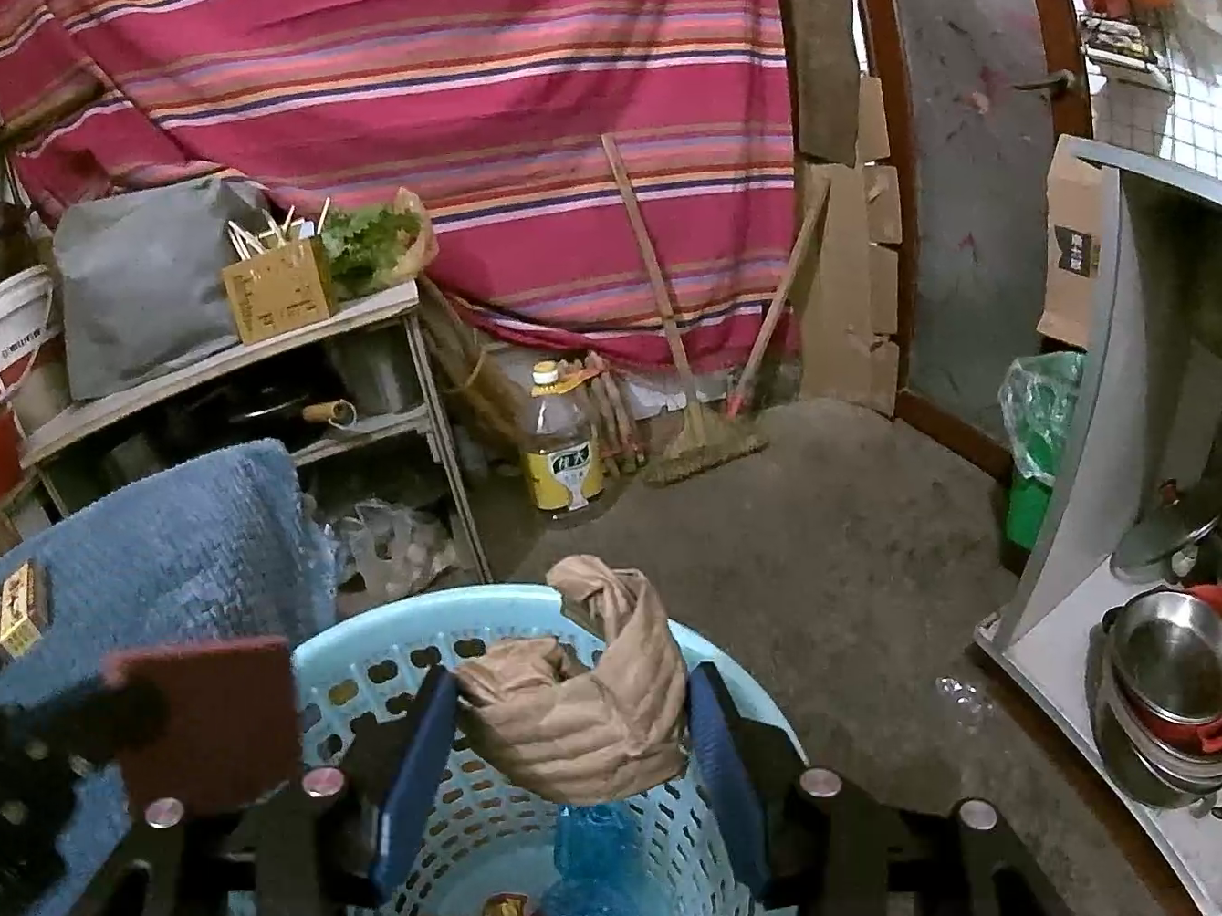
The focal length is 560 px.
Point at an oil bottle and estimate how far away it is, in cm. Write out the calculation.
Pixel: (564, 466)
Edge pixels: (540, 362), (573, 514)
Size in pixels = √((573 - 540)² + (514 - 362)²) = 156 px
Physical size ≈ 30.8 cm
Depth = focal length × physical size / size in pixels = 560 × 30.8 / 156 = 110.6 cm
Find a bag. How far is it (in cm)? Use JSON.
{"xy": [138, 260], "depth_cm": 61.2}
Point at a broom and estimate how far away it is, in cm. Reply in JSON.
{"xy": [711, 441], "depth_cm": 127.5}
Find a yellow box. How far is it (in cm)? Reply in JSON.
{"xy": [280, 288], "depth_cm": 68.3}
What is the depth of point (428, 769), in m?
0.090
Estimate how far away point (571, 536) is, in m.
1.126
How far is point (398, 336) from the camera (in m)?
0.789
